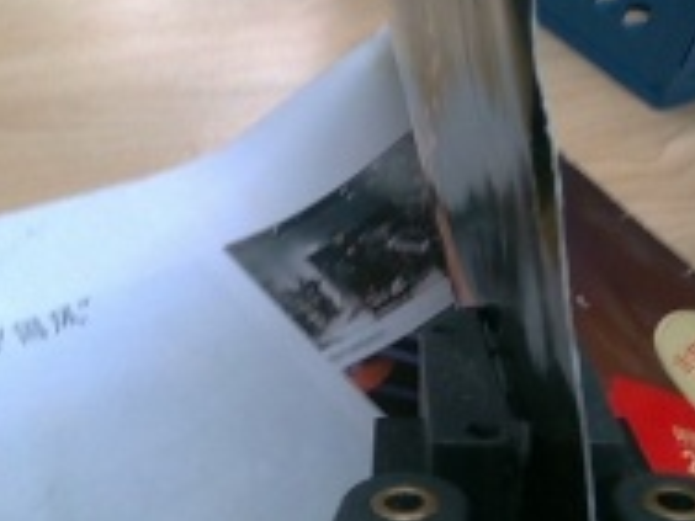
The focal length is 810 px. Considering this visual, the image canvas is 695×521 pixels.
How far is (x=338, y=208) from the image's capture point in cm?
26.3

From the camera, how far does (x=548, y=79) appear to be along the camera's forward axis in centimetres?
35.8

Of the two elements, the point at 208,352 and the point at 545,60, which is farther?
the point at 545,60

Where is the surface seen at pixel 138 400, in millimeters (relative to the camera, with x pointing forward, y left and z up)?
(204, 52, -36)

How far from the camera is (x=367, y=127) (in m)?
0.27

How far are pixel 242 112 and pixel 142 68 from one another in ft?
0.14

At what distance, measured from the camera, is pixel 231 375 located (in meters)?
0.21

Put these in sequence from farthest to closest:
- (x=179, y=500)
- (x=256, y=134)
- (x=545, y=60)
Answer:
(x=545, y=60)
(x=256, y=134)
(x=179, y=500)

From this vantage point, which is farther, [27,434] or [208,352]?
[208,352]

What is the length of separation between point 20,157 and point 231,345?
0.10m

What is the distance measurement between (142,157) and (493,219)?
0.20 metres

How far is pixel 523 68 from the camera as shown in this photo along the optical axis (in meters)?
0.07

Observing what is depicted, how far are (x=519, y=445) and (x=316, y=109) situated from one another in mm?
210

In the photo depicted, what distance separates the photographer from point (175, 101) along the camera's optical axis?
300mm

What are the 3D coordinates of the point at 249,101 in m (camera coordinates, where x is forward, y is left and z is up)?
(0.308, 0.036, 0.058)

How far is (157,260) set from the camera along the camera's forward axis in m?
0.24

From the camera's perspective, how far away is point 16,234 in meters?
0.24

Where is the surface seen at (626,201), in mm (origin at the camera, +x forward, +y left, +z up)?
(298, -105, 22)

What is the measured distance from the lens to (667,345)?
0.20 meters

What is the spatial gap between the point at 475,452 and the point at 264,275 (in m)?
0.17

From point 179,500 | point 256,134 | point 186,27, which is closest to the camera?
point 179,500

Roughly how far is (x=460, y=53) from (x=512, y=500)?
0.168 feet

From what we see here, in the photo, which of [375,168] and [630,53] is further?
[630,53]
